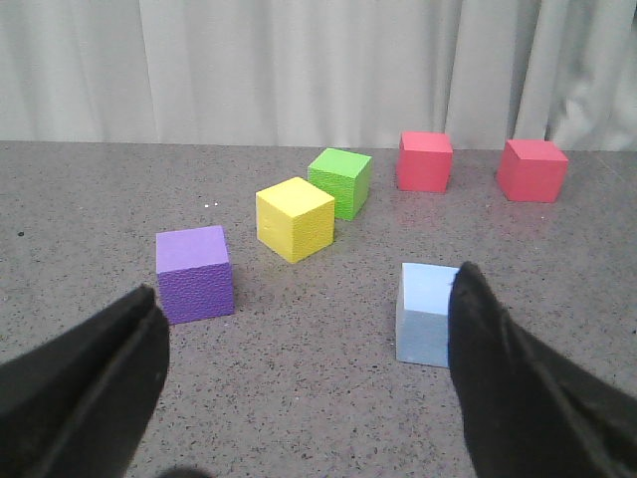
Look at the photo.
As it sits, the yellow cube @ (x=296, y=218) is 6.1 cm tall.
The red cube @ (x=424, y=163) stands 6.1 cm high.
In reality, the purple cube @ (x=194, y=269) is 6.0 cm wide.
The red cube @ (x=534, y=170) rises 6.2 cm from the work surface.
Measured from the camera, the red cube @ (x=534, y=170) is 61.6 cm away.
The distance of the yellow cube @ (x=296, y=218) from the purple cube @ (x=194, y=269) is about 11.8 cm.
